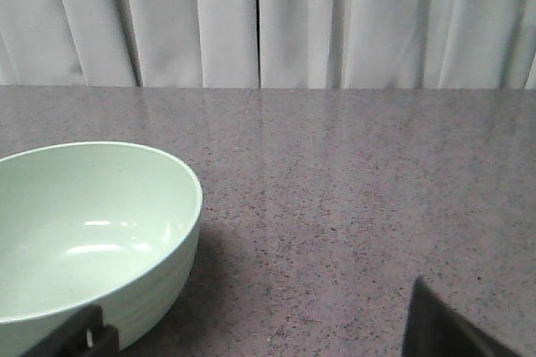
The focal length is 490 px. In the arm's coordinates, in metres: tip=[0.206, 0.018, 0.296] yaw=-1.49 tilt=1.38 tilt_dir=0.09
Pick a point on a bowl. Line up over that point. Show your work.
Bowl: pixel (49, 231)
Where the gripper would land: below the image
Offset right in the image ≈ -0.181 m
Offset up in the image ≈ 0.255 m
Image right, in the arm's axes = (cos(yaw), sin(yaw)) = (cos(-1.49), sin(-1.49)) = (0.081, -0.997)
Image up, in the arm's axes = (-sin(yaw), cos(yaw)) = (0.997, 0.081)
Move = offset right · image right + offset up · image up = -0.181 · (0.081, -0.997) + 0.255 · (0.997, 0.081) = (0.240, 0.201) m
Target = tip + move = (0.206, 0.018) + (0.240, 0.201) = (0.446, 0.219) m
Length of the move = √(0.240² + 0.201²) = 0.313 m
Lined up before moving (within 0.02 m)? 0.313 ≥ 0.02, so no
